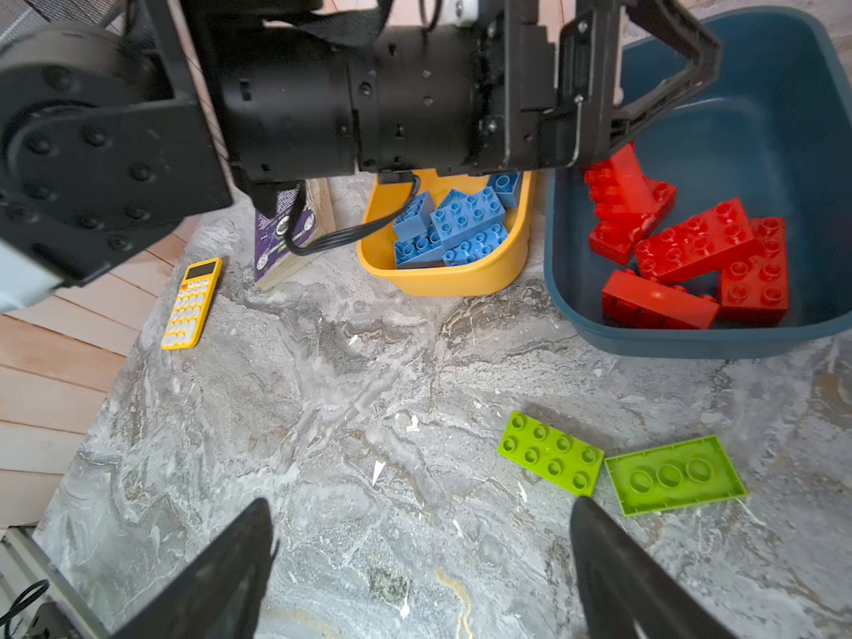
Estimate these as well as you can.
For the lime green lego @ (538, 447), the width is 3.1 cm.
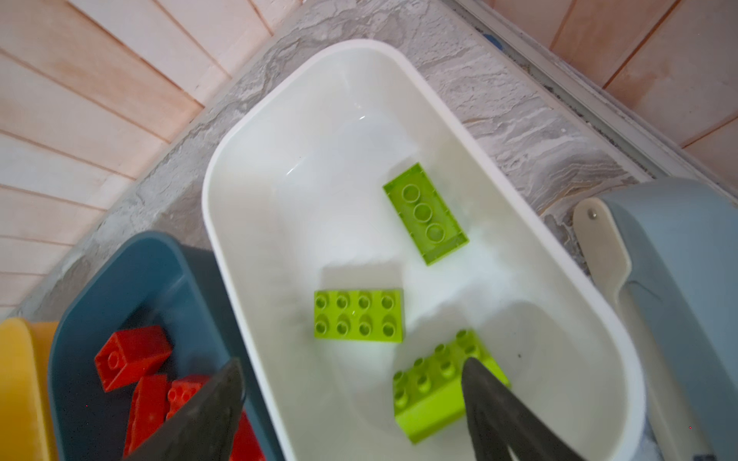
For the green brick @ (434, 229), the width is 3.1 cm.
